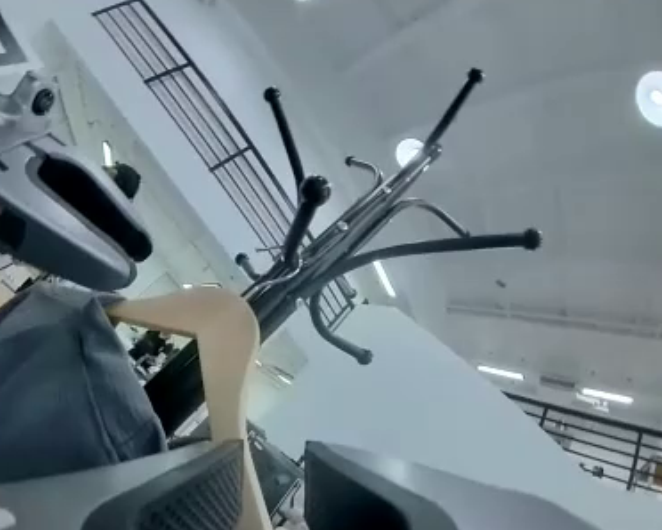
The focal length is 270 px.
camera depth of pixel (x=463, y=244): 0.266 m
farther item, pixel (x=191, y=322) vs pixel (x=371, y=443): Pixel (x=371, y=443)
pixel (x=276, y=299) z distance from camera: 0.266 m
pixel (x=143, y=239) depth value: 0.157 m
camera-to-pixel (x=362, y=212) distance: 0.354 m
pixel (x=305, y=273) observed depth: 0.282 m
